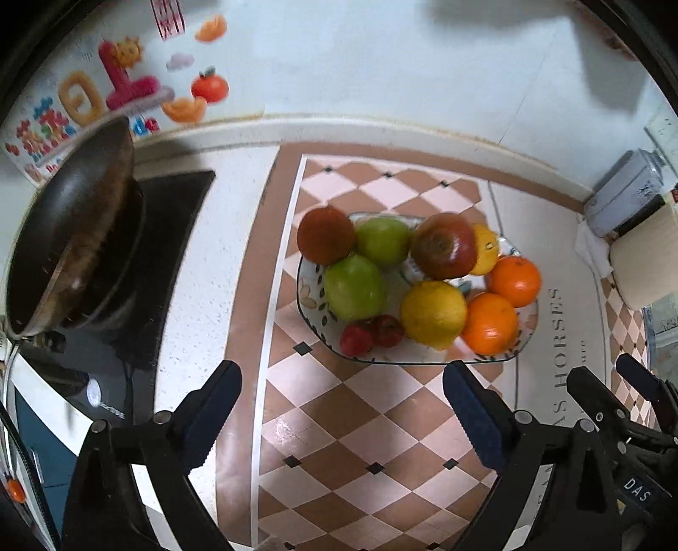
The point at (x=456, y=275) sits 21.3 cm from the camera.
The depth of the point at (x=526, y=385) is 23.9 cm.
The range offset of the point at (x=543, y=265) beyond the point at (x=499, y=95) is 6.5 cm.
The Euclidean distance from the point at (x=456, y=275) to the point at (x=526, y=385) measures 18.0 cm.
